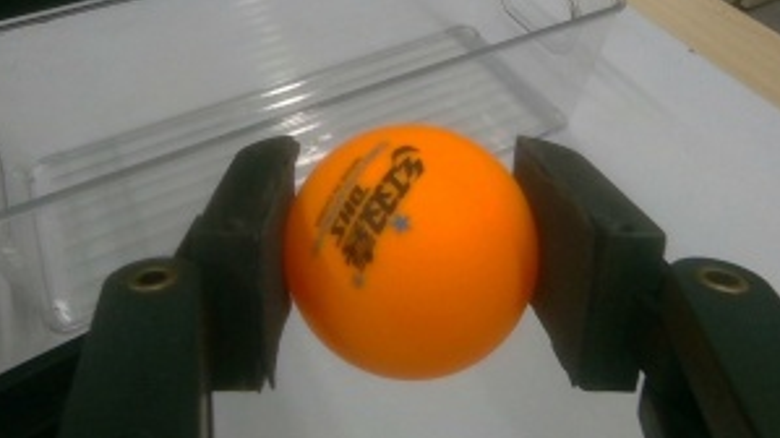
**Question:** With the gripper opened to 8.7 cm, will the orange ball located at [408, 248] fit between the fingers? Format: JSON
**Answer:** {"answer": true}

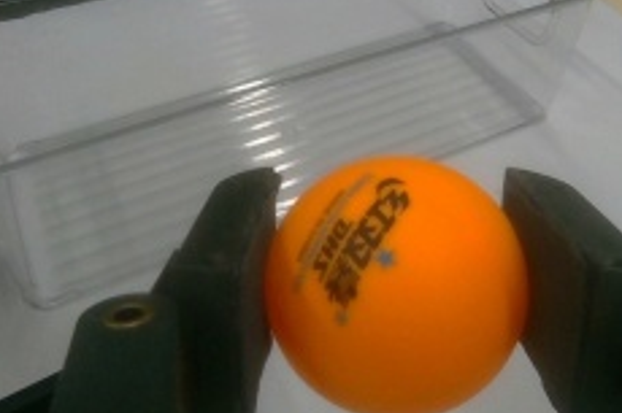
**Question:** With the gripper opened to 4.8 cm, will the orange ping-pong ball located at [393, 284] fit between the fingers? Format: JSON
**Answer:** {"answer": true}

